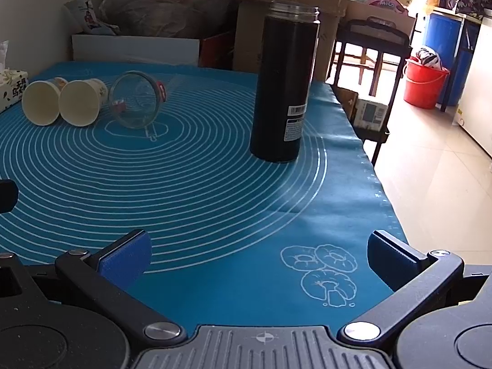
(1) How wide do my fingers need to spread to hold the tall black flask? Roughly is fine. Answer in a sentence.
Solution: The width of the tall black flask is 60 mm.
